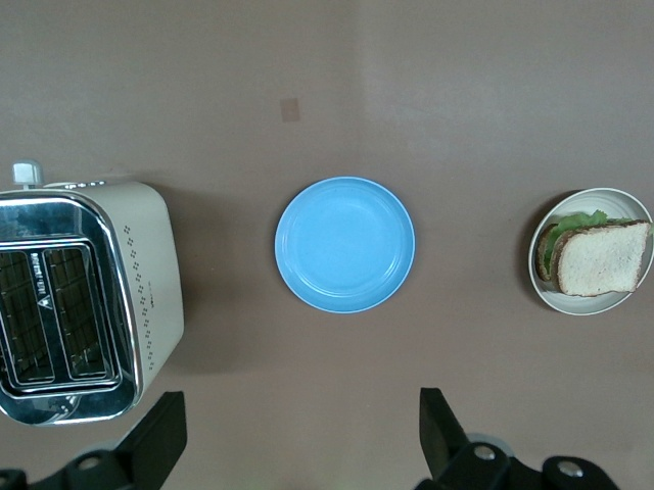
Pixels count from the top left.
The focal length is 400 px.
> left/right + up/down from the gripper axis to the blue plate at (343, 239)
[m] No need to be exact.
right: 0.03 / up: 0.04
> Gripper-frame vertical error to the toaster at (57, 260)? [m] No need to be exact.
up: 0.03
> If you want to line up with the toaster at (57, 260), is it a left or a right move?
left
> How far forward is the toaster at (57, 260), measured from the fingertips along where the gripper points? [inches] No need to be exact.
9
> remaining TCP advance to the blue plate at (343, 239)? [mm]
414
